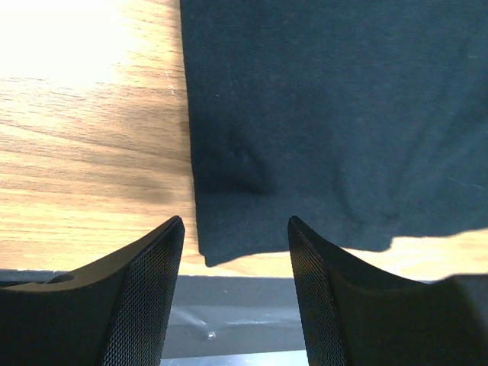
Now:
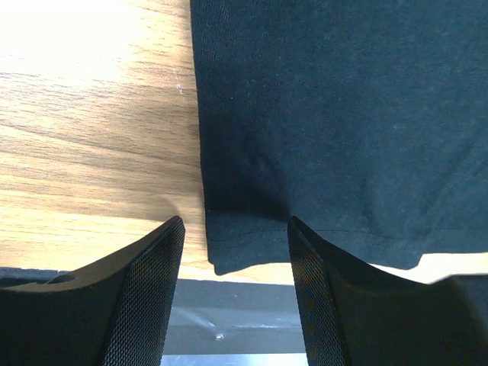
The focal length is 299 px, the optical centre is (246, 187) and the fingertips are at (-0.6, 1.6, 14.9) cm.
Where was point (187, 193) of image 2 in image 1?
[179, 187]
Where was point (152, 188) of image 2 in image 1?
[146, 183]
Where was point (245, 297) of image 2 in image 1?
[235, 292]
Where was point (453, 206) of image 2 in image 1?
[416, 191]
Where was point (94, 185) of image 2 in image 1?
[93, 182]
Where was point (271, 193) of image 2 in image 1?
[255, 184]
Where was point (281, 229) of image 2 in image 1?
[266, 218]
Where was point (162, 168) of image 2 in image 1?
[155, 164]
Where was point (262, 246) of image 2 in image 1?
[249, 236]
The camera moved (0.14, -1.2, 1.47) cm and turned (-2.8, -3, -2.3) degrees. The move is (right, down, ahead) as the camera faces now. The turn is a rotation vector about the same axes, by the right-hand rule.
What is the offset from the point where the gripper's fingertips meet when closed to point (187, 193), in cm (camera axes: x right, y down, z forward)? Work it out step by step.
Match in image 1: (179, 187)
Lens distortion: small
Without the rotation = (179, 187) rotated by (2.8, 3, 2.3) degrees = (196, 170)
Disparity in y = 170 - 193 = -23 px
Pixels from centre = 170 - 187 = -17 px
Depth = (focal length * move down - pixels from centre * move ahead) / disparity = (299 * (-1.2) - (-17) * 1.47) / (-23) = (-358.8 - (-24.99)) / (-23) = -333.81 / (-23) = 14.5 cm
Right of the camera = (x - centre x) * depth / focal length = (187 - 246) * 14.5 / 299 = -2.9 cm
Down from the camera = (y - centre y) * depth / focal length = (193 - 187) * 14.5 / 299 = 0.3 cm
Offset = (right, down, depth) - fingertips = (-2.9, 0.3, 14.5) - (-0.6, 1.6, 14.9) = (-2.3, -1.3, -0.4) cm
If I closed now, would that point be between the fingertips? maybe
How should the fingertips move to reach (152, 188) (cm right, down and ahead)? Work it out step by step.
Match in image 1: (146, 183)
Lens distortion: small
Without the rotation = (146, 183) rotated by (2.8, 3, 2.3) degrees = (163, 165)
Disparity in y = 165 - 188 = -23 px
Pixels from centre = 165 - 187 = -22 px
Depth = (focal length * move down - pixels from centre * move ahead) / disparity = (299 * (-1.2) - (-22) * 1.47) / (-23) = (-358.8 - (-32.34)) / (-23) = -326.46 / (-23) = 14.2 cm
Right of the camera = (x - centre x) * depth / focal length = (152 - 246) * 14.2 / 299 = -4.5 cm
Down from the camera = (y - centre y) * depth / focal length = (188 - 187) * 14.2 / 299 = 0.0 cm
Offset = (right, down, depth) - fingertips = (-4.5, 0.0, 14.2) - (-0.6, 1.6, 14.9) = (-3.9, -1.6, -0.7) cm
If I closed now, would that point be between the fingertips? maybe
